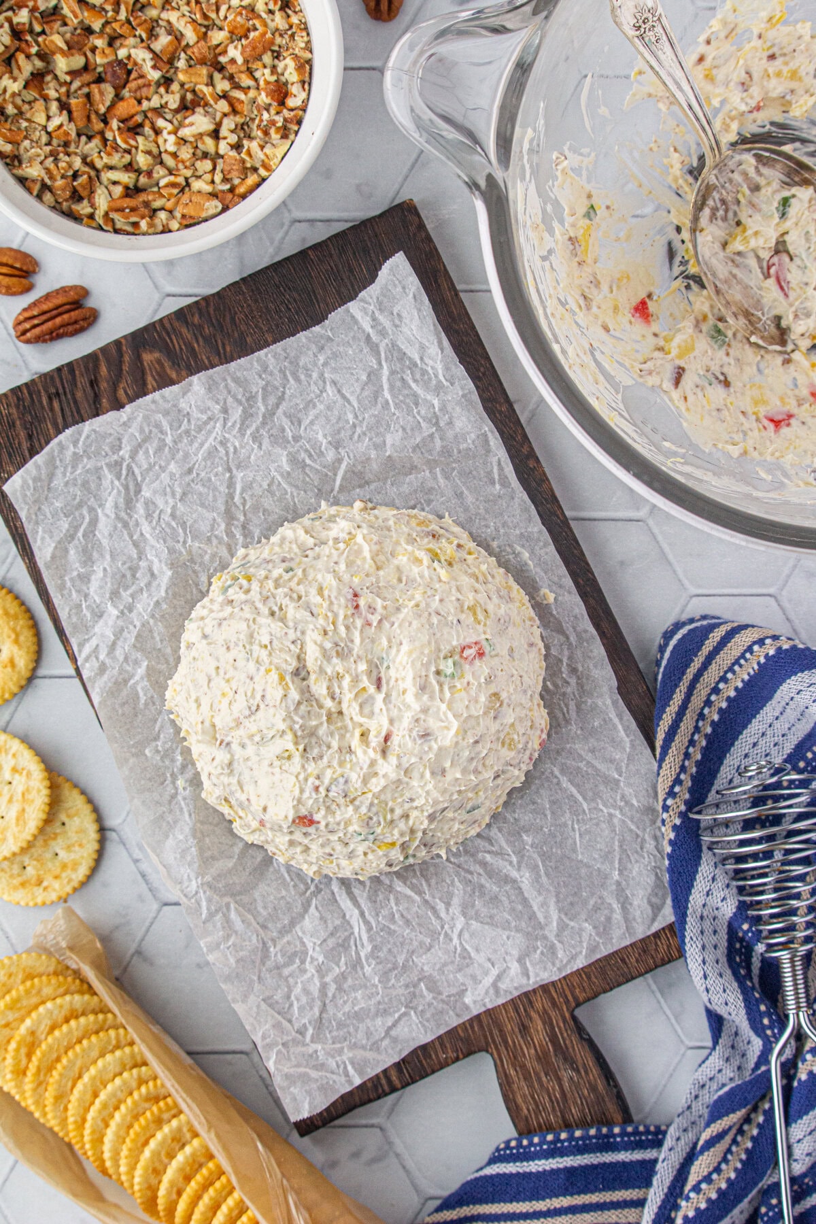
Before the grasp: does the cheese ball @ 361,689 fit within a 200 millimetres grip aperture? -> yes
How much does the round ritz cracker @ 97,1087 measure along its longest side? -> Somewhere around 42 millimetres.
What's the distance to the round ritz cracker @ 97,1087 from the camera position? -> 468 millimetres, roughly.
